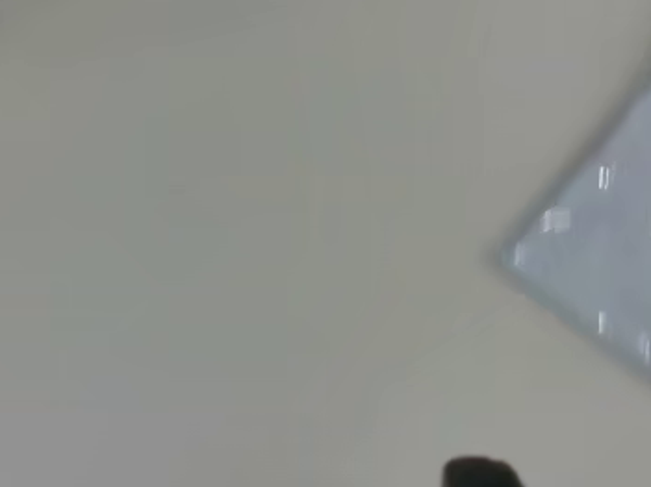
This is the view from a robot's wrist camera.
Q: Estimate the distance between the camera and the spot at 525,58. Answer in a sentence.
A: The spot at 525,58 sits about 68.5 centimetres away.
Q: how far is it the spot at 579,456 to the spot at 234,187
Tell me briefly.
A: Looks like 24.8 centimetres.
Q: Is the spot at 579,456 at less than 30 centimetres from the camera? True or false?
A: false
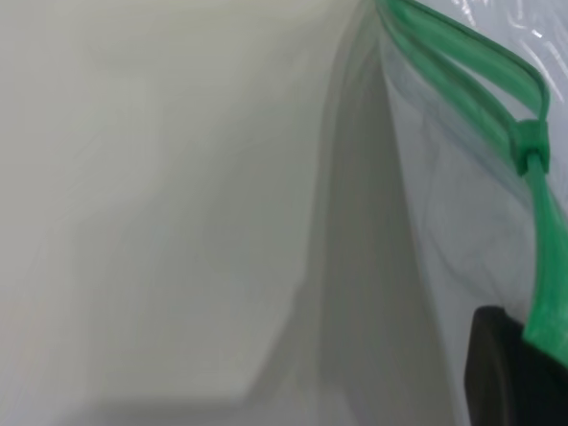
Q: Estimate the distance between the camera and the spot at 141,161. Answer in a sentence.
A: The spot at 141,161 sits about 25.7 centimetres away.
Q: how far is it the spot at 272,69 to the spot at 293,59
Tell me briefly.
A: Looks like 1.2 centimetres.
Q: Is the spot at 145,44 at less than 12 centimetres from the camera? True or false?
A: false
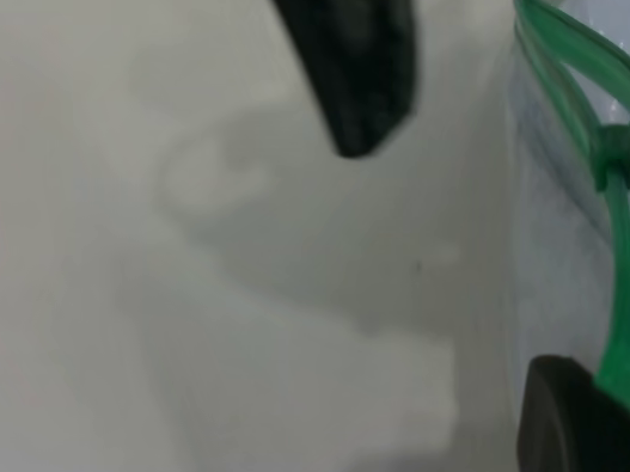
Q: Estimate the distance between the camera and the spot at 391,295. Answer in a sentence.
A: The spot at 391,295 sits about 27.9 centimetres away.
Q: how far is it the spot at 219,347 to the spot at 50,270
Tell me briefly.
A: Looks like 8.2 centimetres.
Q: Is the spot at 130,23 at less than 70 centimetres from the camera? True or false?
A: true
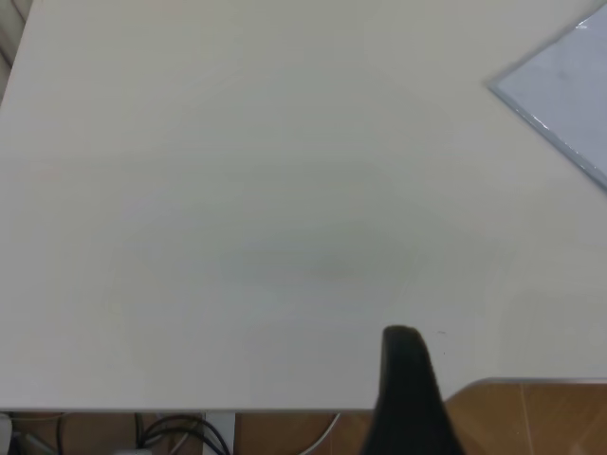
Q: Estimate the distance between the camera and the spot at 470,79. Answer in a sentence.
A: The spot at 470,79 sits about 58.6 centimetres away.
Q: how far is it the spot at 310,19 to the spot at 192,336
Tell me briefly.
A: Looks like 35.8 centimetres.
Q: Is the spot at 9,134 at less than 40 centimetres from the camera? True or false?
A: false
